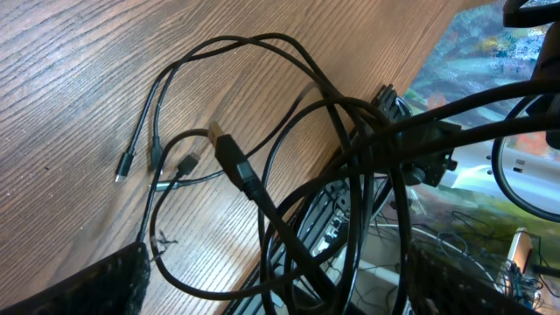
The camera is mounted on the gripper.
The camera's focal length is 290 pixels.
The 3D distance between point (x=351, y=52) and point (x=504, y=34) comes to 22.8 inches.
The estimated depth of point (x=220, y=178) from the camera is 14.3 inches.
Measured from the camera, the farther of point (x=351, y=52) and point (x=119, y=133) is point (x=351, y=52).
